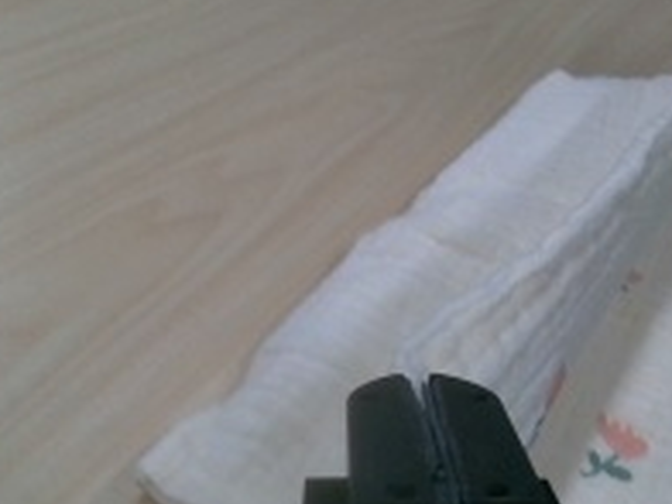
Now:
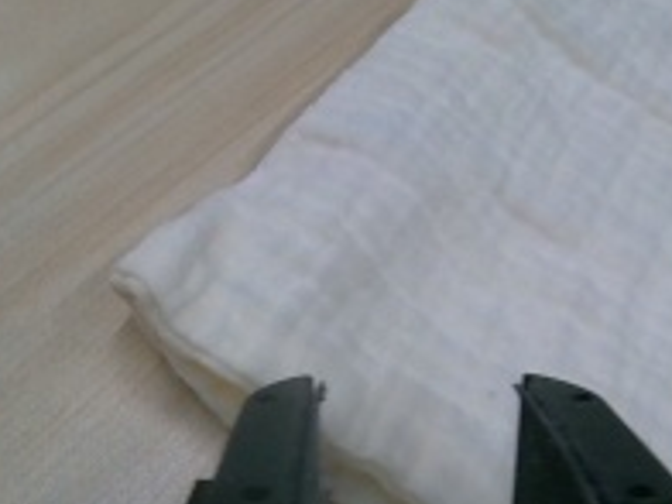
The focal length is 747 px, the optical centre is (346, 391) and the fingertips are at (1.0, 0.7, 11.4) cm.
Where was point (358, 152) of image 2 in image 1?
[310, 361]
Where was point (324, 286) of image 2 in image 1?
[267, 446]
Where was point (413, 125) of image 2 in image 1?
[343, 331]
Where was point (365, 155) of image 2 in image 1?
[315, 363]
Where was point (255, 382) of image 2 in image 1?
out of view
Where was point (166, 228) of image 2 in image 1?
[180, 429]
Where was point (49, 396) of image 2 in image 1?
out of view
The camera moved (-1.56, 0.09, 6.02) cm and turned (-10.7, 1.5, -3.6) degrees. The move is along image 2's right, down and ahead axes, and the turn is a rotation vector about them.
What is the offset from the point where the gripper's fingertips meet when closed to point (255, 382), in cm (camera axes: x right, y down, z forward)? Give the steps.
Same point in image 1: out of view, so can't triangulate
Depth by eye ≈ 12.6 cm
Right of the camera = (x - centre x) · depth / focal length = (255 - 346) · 12.6 / 747 = -1.5 cm
Down from the camera = (y - centre y) · depth / focal length = (382 - 391) · 12.6 / 747 = -0.2 cm
Offset = (right, down, depth) - fingertips = (-1.5, -0.2, 12.6) - (1.0, 0.7, 11.4) = (-2.5, -0.9, 1.2) cm
Between the fingers? maybe
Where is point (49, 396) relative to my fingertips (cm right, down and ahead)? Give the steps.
Same point in image 1: out of view, so can't triangulate
Depth by eye ≈ 12.7 cm
Right of the camera = (x - centre x) · depth / focal length = (49 - 346) · 12.7 / 747 = -5.0 cm
Down from the camera = (y - centre y) · depth / focal length = (396 - 391) · 12.7 / 747 = 0.1 cm
Offset = (right, down, depth) - fingertips = (-5.0, 0.1, 12.7) - (1.0, 0.7, 11.4) = (-6.0, -0.6, 1.3) cm
Between the fingers? no
